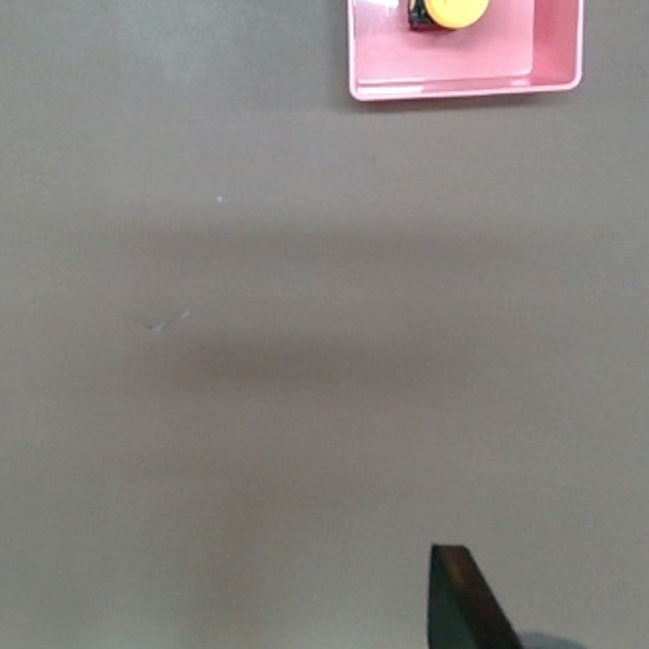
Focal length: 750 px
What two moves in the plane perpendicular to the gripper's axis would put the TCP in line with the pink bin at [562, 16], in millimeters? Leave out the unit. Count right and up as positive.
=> 205, 198
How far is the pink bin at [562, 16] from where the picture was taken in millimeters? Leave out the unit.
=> 480
